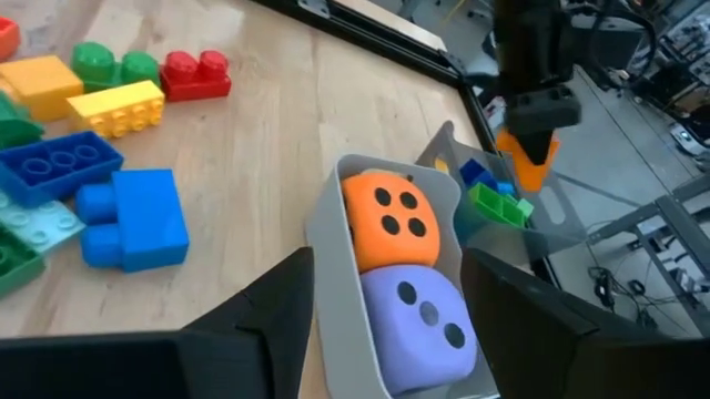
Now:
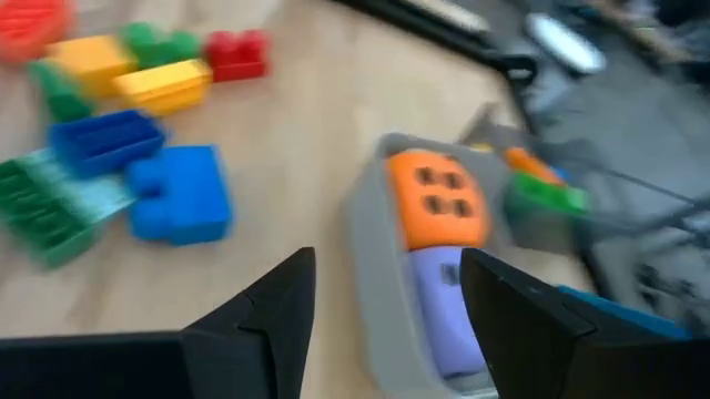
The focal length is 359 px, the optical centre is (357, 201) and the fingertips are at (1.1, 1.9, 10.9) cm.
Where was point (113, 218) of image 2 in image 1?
[60, 246]
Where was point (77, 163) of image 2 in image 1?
[23, 190]
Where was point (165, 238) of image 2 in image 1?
[118, 266]
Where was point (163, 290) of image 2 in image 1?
[115, 319]
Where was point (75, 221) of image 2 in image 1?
[20, 250]
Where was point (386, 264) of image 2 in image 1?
[347, 283]
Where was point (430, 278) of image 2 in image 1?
[387, 297]
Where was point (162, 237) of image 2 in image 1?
[115, 265]
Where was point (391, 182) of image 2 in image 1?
[349, 202]
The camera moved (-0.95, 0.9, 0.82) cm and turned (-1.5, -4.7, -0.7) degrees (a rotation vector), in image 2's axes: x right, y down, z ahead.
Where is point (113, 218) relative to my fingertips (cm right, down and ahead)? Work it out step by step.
In image 1: (60, 246)
Lens distortion: small
With the camera's turn undone = (60, 246) rotated by (1.5, 4.7, 0.7) degrees = (107, 231)
Parallax in y = 231 - 218 = 13 px
Pixels from centre = 231 - 201 = 30 px
Depth = (focal length · move down - pixels from centre · move ahead) / parallax = (359 · 0.9 - 30 · 0.82) / 13 = (323.1 - 24.6) / 13 = 298.5 / 13 = 23.0 cm
Right of the camera = (x - centre x) · depth / focal length = (113 - 357) · 23.0 / 359 = -15.6 cm
Down from the camera = (y - centre y) · depth / focal length = (218 - 201) · 23.0 / 359 = 1.1 cm
From the fingertips = (right, down, depth) - fingertips = (-15.6, 1.1, 23.0) - (1.1, 1.9, 10.9) = (-16.7, -0.8, 12.1) cm
Is that point where the fingertips would close? no
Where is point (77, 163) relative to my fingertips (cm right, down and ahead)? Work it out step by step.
In image 1: (23, 190)
Lens distortion: small
With the camera's turn undone = (23, 190) rotated by (1.5, 4.7, 0.7) degrees = (74, 178)
Parallax in y = 178 - 163 = 15 px
Pixels from centre = 178 - 201 = -23 px
Depth = (focal length · move down - pixels from centre · move ahead) / parallax = (359 · 0.9 - (-23) · 0.82) / 15 = (323.1 - (-18.86)) / 15 = 341.96 / 15 = 22.8 cm
Right of the camera ≈ -18.0 cm
Down from the camera ≈ -2.5 cm
From the fingertips = (right, down, depth) - fingertips = (-18.0, -2.5, 22.8) - (1.1, 1.9, 10.9) = (-19.1, -4.4, 11.9) cm
Is that point where the fingertips would close? no
